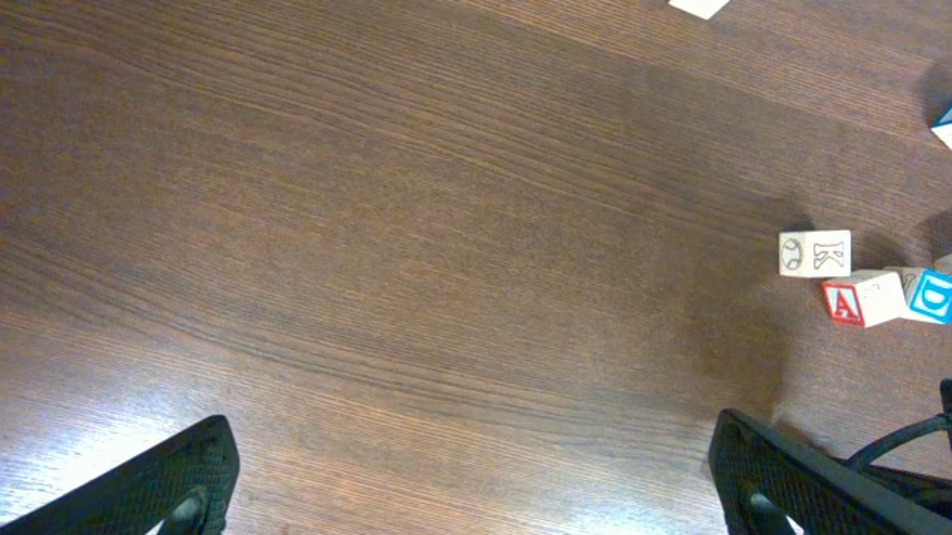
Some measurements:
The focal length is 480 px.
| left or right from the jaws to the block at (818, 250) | Right. |
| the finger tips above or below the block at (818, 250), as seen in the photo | Below. |
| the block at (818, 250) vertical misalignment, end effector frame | Down: 55 mm. |
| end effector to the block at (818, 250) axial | 217 mm. |
